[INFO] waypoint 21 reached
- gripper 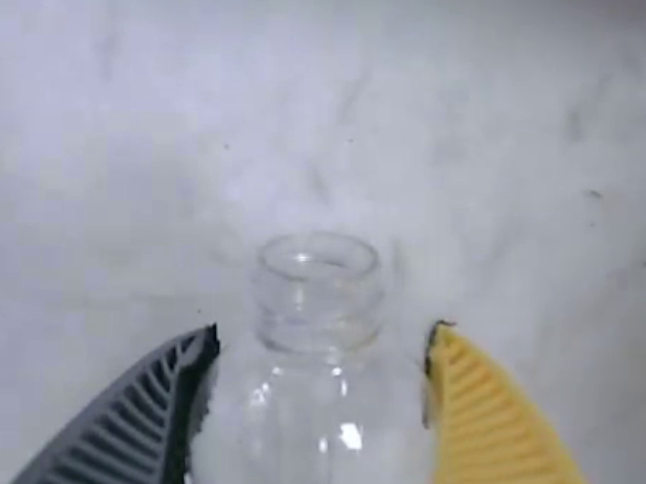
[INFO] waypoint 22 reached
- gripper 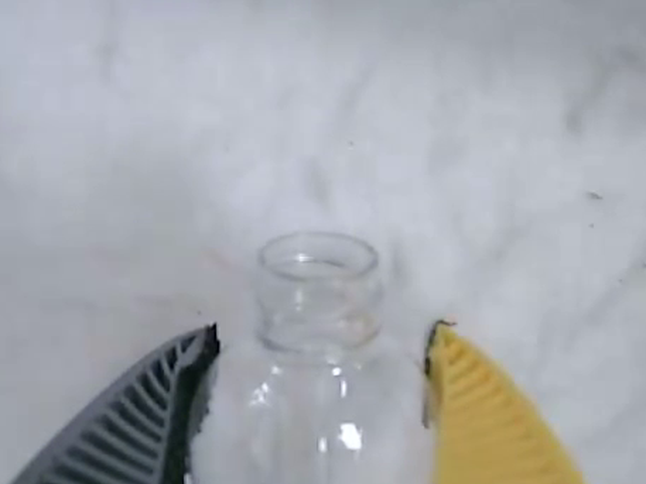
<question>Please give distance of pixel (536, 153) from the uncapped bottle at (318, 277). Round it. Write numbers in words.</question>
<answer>five centimetres</answer>
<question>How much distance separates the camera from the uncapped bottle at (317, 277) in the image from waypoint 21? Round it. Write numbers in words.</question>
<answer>fourteen centimetres</answer>
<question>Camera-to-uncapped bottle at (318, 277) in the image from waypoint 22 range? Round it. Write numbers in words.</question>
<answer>fourteen centimetres</answer>
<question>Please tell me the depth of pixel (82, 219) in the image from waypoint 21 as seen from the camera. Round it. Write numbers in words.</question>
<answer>fourteen centimetres</answer>
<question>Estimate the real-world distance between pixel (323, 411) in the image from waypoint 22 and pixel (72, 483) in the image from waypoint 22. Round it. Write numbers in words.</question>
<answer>six centimetres</answer>
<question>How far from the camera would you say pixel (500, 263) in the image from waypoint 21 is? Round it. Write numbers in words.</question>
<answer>fourteen centimetres</answer>
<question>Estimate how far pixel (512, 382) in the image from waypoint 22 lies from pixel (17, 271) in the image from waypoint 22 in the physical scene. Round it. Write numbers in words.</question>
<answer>eleven centimetres</answer>
